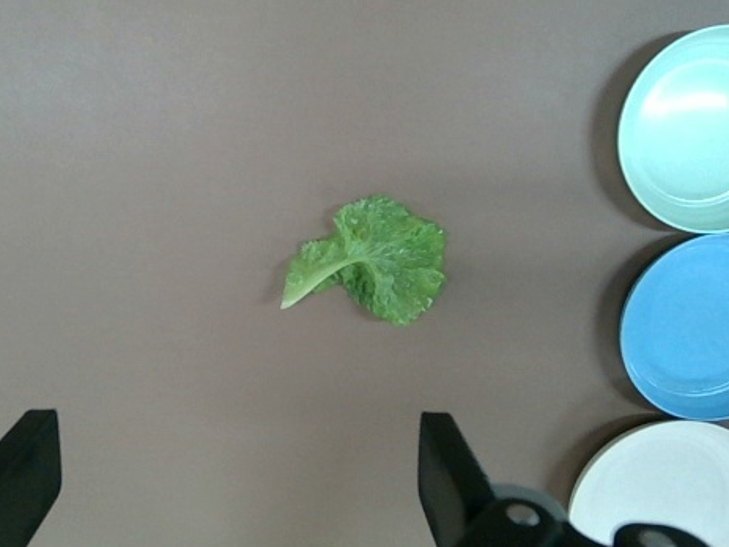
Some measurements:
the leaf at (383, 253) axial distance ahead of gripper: 433 millimeters
